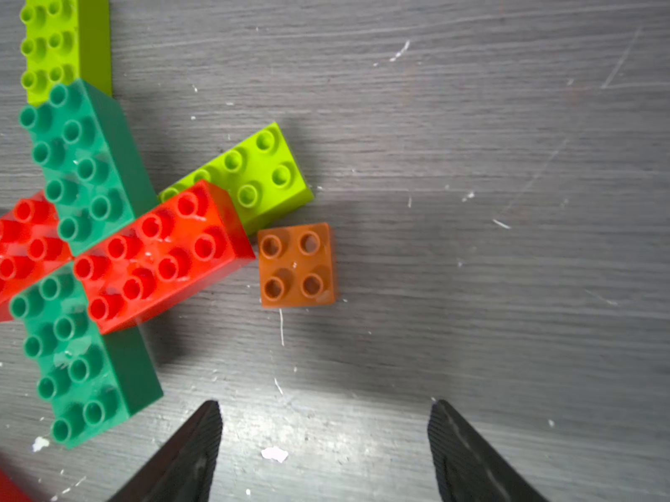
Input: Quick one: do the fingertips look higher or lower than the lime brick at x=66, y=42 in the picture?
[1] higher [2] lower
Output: [2] lower
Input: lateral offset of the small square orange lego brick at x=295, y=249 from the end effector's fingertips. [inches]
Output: 0.6 in left
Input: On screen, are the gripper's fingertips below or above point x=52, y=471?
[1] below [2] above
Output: [2] above
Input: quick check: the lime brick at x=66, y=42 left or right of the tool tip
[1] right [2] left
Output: [2] left
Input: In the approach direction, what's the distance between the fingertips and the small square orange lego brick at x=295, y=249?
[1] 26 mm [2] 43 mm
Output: [2] 43 mm
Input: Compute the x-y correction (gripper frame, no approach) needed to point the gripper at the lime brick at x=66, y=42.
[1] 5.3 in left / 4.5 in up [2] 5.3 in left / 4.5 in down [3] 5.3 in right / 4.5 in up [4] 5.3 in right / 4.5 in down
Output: [1] 5.3 in left / 4.5 in up
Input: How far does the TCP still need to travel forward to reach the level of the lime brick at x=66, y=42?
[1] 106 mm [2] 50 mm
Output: [1] 106 mm
